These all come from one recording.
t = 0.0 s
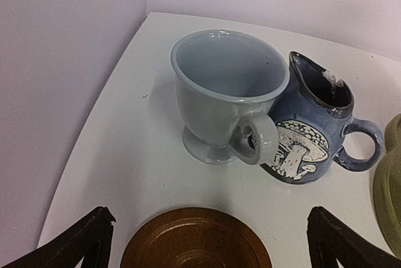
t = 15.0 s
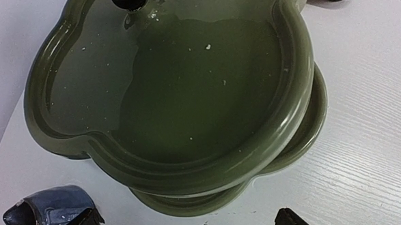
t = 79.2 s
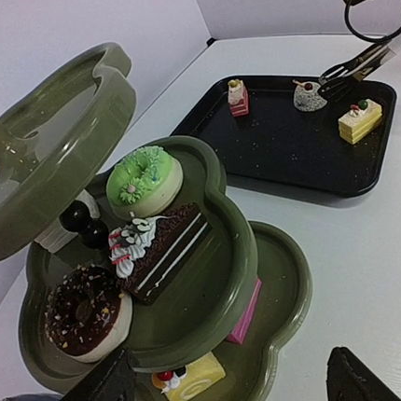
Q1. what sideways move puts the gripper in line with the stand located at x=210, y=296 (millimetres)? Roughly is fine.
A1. 14 left

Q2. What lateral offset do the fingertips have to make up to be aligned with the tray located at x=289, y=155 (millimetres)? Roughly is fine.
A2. 78 right

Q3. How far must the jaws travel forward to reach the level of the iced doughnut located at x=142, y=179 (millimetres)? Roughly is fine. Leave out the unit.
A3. 159

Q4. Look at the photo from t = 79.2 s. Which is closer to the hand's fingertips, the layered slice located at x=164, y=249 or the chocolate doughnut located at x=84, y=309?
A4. layered slice

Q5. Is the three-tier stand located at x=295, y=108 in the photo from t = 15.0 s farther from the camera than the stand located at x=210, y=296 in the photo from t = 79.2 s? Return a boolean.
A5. False

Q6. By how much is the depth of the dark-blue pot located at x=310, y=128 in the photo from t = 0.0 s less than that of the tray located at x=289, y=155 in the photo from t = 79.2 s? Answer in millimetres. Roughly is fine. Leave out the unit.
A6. 270

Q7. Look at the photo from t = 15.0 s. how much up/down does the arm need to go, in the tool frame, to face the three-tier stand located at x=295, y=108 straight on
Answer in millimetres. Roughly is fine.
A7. 47 up

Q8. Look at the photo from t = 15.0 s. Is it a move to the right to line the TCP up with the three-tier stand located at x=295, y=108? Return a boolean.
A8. True

